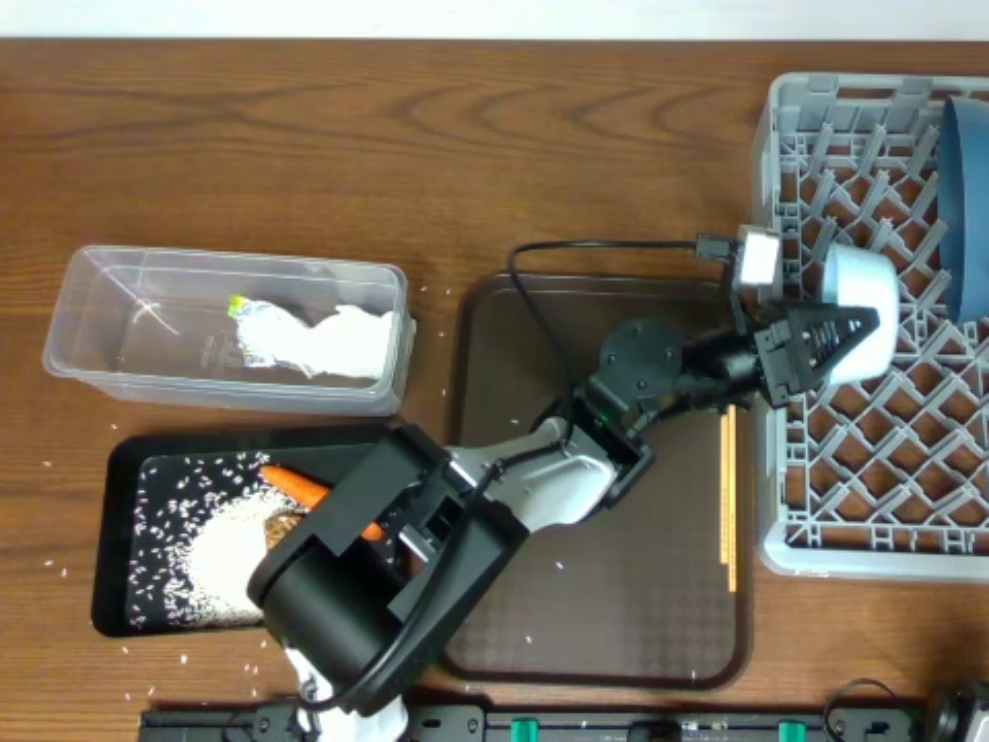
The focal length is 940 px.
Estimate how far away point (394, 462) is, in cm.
48.9
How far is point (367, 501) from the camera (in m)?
0.485
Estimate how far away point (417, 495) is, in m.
0.516
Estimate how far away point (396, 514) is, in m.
0.522
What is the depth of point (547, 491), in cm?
56.9
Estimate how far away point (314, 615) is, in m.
0.471
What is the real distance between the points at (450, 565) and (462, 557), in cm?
0.7
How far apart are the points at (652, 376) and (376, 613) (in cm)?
23.7
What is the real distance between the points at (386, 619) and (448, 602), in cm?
3.4
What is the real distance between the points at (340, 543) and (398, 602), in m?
0.043
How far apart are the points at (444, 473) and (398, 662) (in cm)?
10.1
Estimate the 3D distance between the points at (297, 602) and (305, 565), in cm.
1.9
